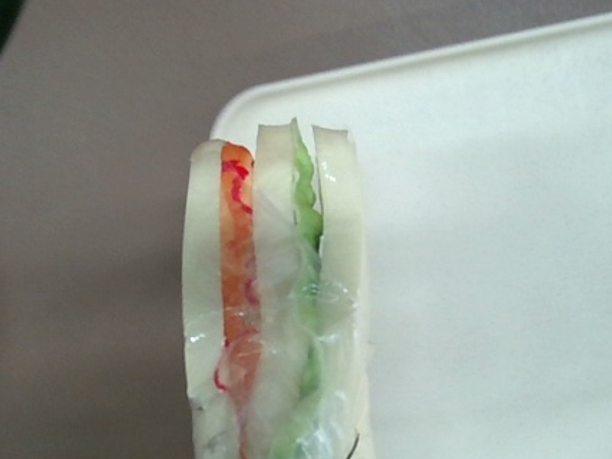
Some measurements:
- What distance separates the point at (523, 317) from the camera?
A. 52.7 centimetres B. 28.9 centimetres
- B
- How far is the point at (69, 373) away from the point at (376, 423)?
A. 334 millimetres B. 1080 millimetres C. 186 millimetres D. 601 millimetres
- C
